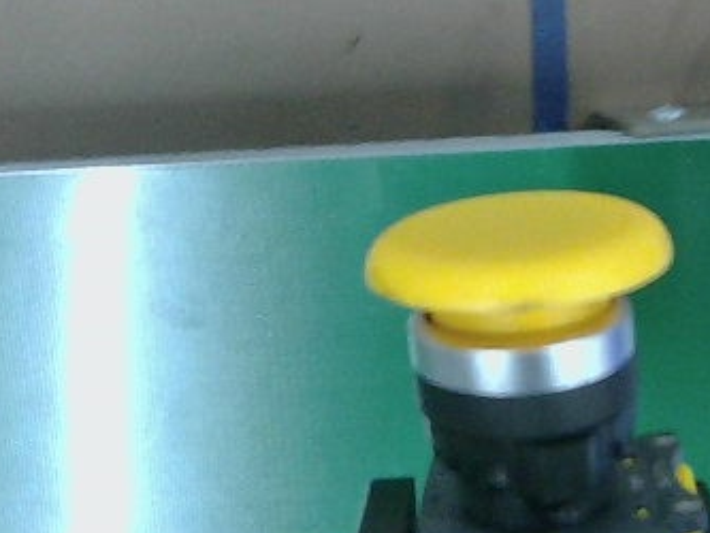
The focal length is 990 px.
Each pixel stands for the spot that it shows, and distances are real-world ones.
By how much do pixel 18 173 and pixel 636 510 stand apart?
15.7cm

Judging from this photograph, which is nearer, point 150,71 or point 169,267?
point 169,267

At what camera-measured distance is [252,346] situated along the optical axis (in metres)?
0.228

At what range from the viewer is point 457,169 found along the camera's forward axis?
0.211 m

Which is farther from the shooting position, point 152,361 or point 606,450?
point 152,361

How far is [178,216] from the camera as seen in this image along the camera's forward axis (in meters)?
0.224

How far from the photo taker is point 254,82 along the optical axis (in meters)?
0.287

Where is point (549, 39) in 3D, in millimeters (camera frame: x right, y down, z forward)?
(54, -64, 271)

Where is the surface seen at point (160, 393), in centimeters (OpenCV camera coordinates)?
(-4.4, 2.8, 23.4)

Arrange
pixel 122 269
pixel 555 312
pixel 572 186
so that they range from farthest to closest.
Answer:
pixel 122 269, pixel 572 186, pixel 555 312

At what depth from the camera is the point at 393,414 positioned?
0.227 metres

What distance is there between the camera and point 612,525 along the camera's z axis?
130 millimetres

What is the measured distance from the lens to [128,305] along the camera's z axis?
0.231 metres

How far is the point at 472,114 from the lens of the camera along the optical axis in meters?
0.279

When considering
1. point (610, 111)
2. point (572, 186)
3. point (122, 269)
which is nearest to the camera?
point (572, 186)

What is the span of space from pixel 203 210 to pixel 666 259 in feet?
0.393

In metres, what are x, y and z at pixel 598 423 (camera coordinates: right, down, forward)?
(0.031, 0.020, 0.128)

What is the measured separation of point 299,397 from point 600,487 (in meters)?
0.107

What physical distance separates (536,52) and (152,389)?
13.5 cm

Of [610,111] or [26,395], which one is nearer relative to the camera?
[26,395]

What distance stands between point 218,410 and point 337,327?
34 millimetres

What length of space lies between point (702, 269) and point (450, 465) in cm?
9.8

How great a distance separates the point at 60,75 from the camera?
0.296m
